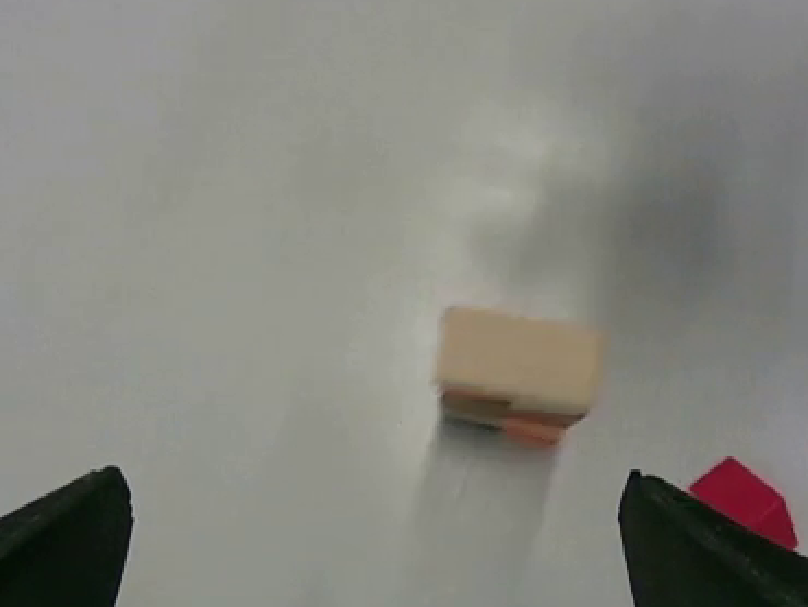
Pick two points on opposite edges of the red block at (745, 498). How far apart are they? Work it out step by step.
Real size: about 5.1 cm
Edges: (708, 473), (794, 530)
Apparent size = sqrt((794 - 708)^2 + (530 - 473)^2) = 103 px
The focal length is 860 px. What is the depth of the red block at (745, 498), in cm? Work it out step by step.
Distance = focal length * real size / apparent size = 860 * 5.1 / 103 = 42.6 cm
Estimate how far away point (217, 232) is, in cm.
49.1
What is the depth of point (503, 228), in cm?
48.1
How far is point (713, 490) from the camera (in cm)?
44.4
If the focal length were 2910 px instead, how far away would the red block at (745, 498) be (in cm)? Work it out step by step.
Distance = focal length * real size / apparent size = 2910 * 5.1 / 103 = 144.1 cm
